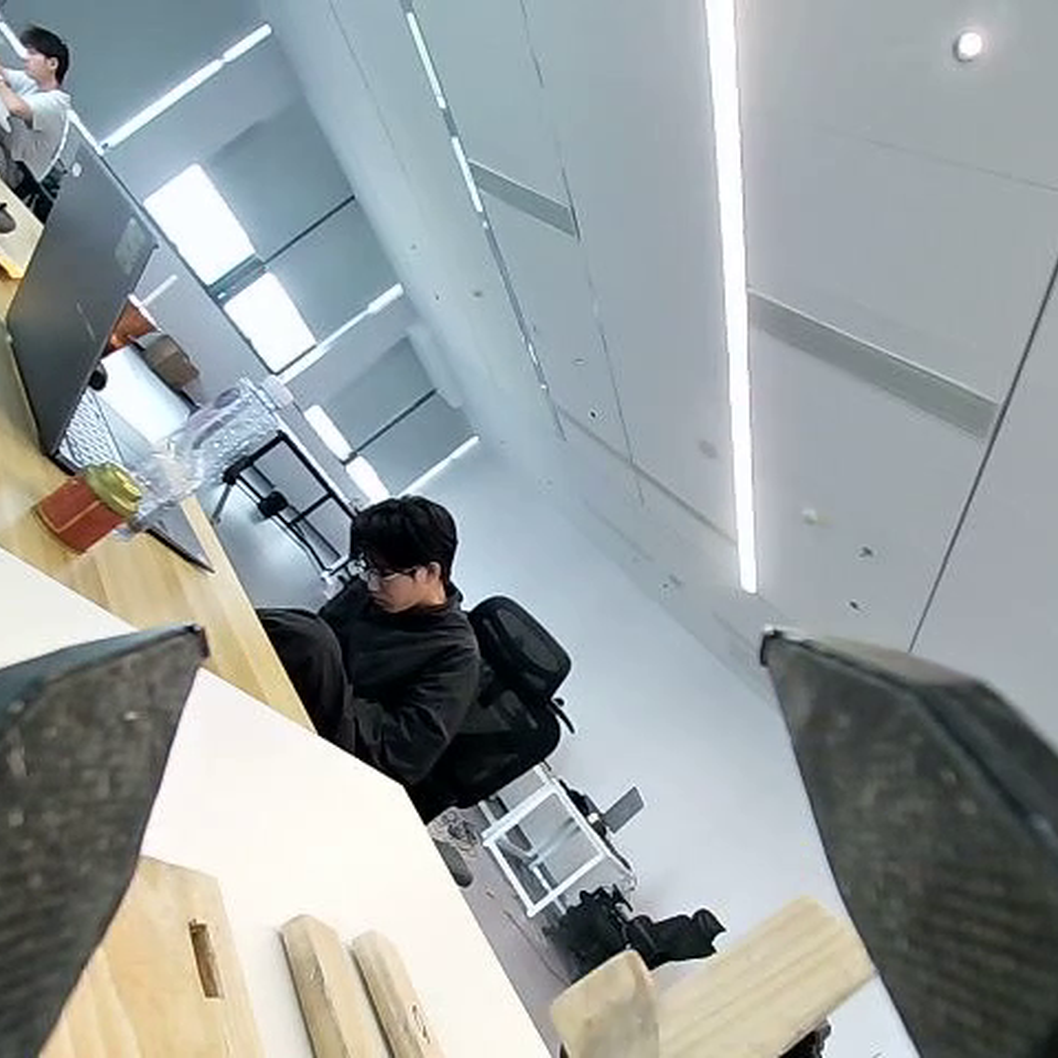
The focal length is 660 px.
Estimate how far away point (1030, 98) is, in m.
1.420
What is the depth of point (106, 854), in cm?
6.9
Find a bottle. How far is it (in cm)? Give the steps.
Pixel: (239, 419)
Edges: (182, 426), (218, 474)
Size in pixels = sqrt((218 - 182)**2 + (474 - 426)**2) = 60 px
Real size ~ 6.0 cm
Distance = focal length * real size / size in pixels = 660 * 6.0 / 60 = 66.0 cm
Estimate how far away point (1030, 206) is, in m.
1.558
